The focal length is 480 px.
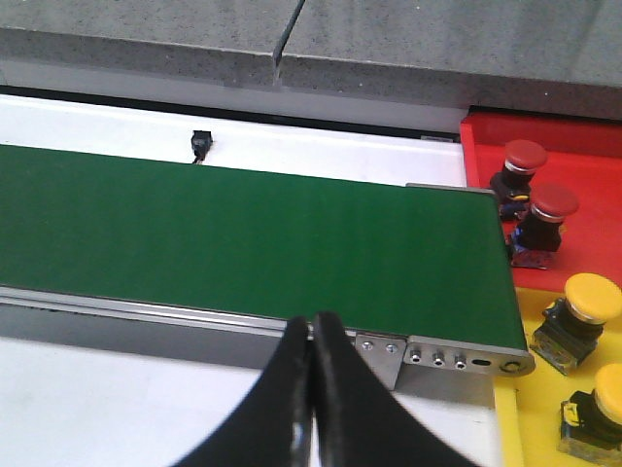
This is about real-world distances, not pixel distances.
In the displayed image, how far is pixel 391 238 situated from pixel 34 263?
10.34 inches

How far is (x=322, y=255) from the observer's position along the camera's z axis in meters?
0.356

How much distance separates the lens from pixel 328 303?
32.7 cm

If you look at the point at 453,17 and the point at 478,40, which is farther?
the point at 453,17

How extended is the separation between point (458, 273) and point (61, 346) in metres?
0.309

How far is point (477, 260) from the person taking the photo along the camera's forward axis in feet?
1.166

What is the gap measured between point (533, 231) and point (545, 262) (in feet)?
0.124

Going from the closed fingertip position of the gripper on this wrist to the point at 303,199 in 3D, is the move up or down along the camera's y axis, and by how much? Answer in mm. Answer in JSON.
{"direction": "up", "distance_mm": 51}

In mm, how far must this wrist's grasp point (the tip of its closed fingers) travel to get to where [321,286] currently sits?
220

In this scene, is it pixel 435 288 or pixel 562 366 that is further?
pixel 562 366

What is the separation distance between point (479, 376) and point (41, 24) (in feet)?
1.940

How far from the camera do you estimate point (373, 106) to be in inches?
22.00

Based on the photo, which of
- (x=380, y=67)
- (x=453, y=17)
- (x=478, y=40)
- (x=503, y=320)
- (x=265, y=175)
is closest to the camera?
(x=503, y=320)

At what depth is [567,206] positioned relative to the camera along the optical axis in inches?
15.06

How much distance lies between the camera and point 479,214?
38.9cm

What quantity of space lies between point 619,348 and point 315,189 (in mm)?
273

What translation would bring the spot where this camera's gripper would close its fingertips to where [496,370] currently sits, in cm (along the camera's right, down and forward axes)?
(11.8, 6.3, 19.4)

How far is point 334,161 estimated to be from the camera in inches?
21.46

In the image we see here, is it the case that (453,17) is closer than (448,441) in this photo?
No

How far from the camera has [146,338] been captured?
35.4cm

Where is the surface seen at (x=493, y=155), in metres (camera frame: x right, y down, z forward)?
(0.213, -0.077, 0.553)

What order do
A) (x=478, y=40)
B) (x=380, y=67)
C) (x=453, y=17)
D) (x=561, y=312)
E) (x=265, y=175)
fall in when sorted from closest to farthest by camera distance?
(x=561, y=312), (x=265, y=175), (x=380, y=67), (x=478, y=40), (x=453, y=17)

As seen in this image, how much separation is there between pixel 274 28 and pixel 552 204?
36.3 cm

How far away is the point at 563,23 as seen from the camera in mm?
588

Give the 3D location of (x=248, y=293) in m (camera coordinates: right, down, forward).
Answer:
(-0.041, 0.049, 0.331)

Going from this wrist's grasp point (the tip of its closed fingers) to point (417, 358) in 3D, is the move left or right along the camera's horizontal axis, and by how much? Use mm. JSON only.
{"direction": "right", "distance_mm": 68}

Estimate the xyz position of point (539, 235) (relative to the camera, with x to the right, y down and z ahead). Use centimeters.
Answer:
(19.6, 1.1, 40.7)
